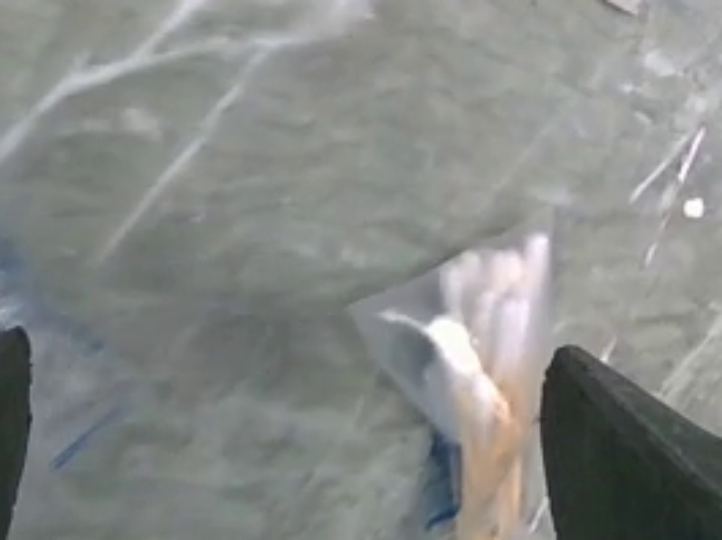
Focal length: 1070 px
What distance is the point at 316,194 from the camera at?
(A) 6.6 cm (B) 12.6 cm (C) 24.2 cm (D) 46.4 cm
(C)
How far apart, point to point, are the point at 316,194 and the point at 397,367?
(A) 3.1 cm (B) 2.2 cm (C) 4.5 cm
(C)
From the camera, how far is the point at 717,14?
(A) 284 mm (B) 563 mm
(A)
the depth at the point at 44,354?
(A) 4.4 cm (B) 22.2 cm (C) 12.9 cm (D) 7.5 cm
(B)
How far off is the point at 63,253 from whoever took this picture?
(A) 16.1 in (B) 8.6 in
(B)
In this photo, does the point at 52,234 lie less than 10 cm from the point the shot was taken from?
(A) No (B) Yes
(A)
